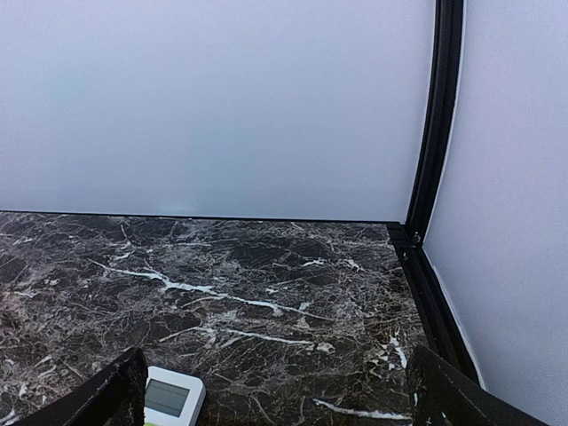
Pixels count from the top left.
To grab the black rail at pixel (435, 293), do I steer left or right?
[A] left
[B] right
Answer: [B]
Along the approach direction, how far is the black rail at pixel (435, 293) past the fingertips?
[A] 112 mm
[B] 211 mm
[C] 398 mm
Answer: [B]
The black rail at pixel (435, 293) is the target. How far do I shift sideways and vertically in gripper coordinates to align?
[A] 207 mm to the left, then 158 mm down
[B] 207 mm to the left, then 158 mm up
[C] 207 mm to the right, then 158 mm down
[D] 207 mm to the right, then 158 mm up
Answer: [C]
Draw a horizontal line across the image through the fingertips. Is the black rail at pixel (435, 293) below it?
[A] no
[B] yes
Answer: [A]
